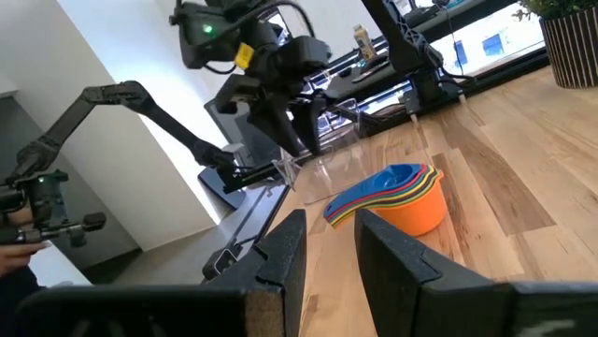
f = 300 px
In tool terms, how much left/right and up/down until the tool tip points at the yellow tag, in millimetres? Positive means left and up. -> (93, 54)
How far forward along the approach axis does the yellow tag sit relative to the gripper's fingertips, in millimetres? -> 333
